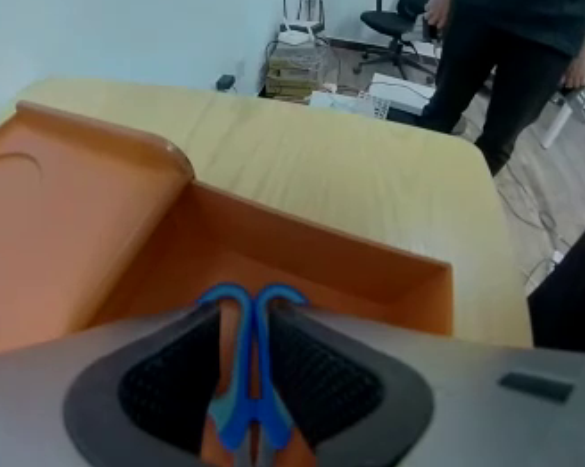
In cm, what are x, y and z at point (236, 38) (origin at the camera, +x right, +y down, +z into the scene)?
(-22.3, -84.4, 94.9)

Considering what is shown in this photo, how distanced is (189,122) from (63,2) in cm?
37.6

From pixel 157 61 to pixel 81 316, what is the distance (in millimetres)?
719

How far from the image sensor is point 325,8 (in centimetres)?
193.4

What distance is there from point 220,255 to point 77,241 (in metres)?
0.077

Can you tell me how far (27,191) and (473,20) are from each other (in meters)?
1.006

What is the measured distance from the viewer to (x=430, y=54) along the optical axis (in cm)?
202.9

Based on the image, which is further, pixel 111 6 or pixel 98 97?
pixel 111 6

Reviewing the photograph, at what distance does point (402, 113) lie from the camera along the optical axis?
4.095 feet

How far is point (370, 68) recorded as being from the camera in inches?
80.50

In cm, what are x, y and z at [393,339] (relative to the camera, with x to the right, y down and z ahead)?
(3.1, 3.3, 8.2)

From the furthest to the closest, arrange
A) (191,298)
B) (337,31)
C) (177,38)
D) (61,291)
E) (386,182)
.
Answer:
(337,31)
(177,38)
(386,182)
(191,298)
(61,291)

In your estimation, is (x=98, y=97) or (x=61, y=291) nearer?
(x=61, y=291)

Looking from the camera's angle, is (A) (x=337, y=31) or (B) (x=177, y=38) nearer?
(B) (x=177, y=38)

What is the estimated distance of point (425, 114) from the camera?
0.987 metres

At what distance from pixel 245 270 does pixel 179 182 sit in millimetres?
64

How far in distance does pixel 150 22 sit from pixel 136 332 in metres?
0.718

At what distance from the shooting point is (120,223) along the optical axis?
9.5 cm

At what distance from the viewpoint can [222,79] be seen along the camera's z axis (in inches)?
36.90

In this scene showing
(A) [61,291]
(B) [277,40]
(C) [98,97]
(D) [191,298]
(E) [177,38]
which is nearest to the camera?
(A) [61,291]

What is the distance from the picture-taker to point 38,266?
0.080m

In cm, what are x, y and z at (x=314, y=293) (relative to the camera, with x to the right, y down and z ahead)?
(1.2, 3.3, 15.1)

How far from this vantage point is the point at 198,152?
21.5 centimetres
